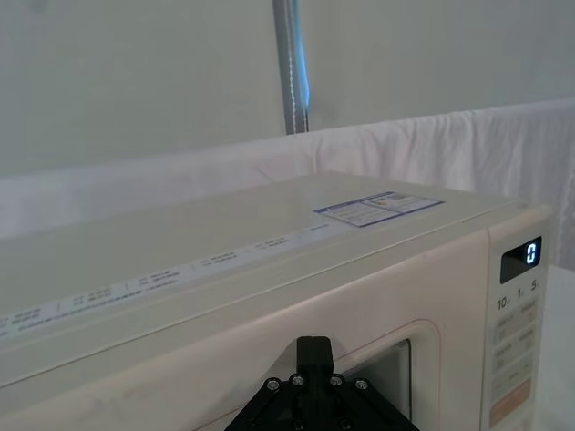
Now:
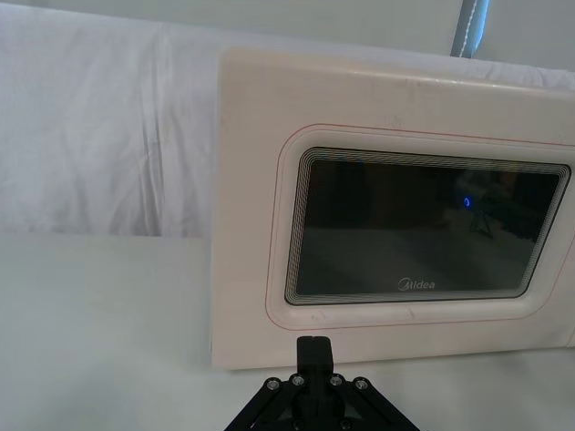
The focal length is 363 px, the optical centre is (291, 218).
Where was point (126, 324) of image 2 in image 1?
out of view
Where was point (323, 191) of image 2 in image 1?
out of view
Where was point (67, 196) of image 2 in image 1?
out of view
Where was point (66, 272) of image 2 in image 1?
out of view
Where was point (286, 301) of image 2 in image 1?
out of view
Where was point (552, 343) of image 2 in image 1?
out of view
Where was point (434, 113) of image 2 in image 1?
[185, 410]
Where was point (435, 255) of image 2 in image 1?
out of view
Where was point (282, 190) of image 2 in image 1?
out of view
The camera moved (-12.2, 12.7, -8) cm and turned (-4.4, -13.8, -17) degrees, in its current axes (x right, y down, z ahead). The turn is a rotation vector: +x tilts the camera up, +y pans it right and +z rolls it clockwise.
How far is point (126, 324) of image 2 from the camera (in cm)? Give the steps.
Match in image 1: out of view, so can't triangulate
Estimated depth ≈ 36.4 cm
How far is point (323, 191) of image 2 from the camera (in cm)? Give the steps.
Match in image 1: out of view, so can't triangulate
Estimated depth ≈ 25.1 cm
